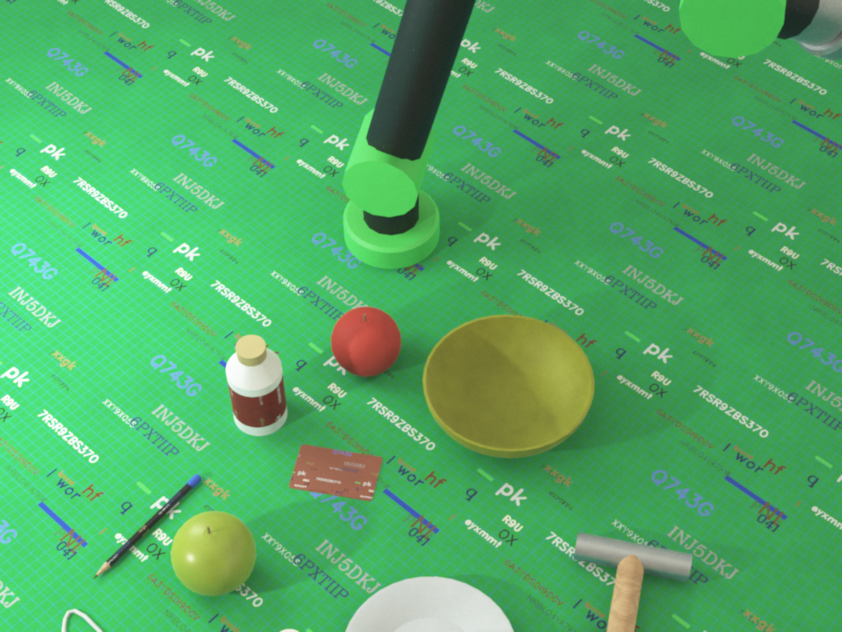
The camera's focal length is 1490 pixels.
> Report the point-to-point distance between the bowl seen at (508, 385) and the hammer seen at (630, 571).
26 cm
> For the log: distance between the card seen at (336, 472) and the point at (484, 563)?
18 cm
> Estimate the distance from the camera to the bowl seen at (508, 385).
157 cm
> Please compute the straight-line distance between the bottle seen at (256, 387) and the point at (520, 377).
29 cm
> Tell me if the bottle seen at (256, 387) is nearer to the camera than 70 cm. True or false?
false
> Tell me the distance from the camera to the hammer seen at (630, 571).
141 cm
> does the point at (426, 249) sit closer to the lens than the point at (395, 604) does
True or false?
false
